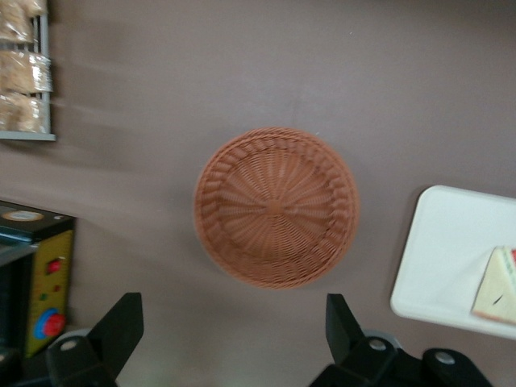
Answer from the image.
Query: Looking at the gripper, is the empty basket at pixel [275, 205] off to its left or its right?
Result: Right.
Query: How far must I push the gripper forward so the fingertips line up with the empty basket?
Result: 43.6 centimeters.
